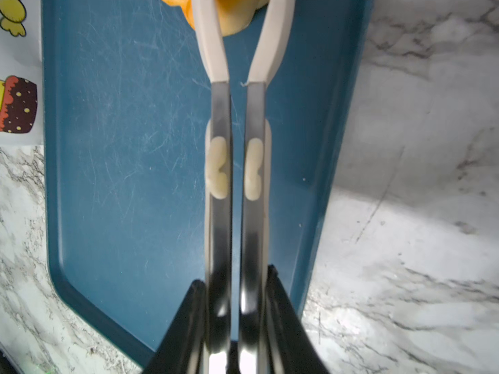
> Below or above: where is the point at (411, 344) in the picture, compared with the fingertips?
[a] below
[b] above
a
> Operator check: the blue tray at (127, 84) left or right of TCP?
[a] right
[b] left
b
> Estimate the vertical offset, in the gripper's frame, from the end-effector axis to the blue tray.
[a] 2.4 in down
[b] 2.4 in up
b
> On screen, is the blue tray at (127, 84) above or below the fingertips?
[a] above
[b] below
a
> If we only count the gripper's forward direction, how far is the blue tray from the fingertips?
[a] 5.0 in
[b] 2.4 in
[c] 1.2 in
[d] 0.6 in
a
